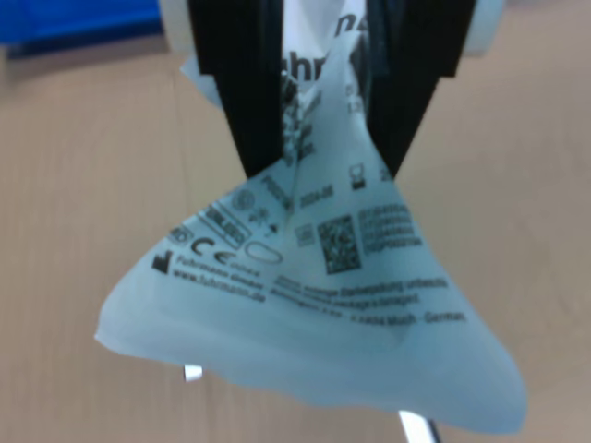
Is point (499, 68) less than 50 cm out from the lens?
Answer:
Yep.
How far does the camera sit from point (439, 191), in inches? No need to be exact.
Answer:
12 in.
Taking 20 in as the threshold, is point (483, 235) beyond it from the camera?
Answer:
Nope.
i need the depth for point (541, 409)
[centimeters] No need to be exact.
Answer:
23 cm.
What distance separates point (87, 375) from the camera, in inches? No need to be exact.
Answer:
10 in.
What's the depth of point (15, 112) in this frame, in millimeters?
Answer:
348 mm.
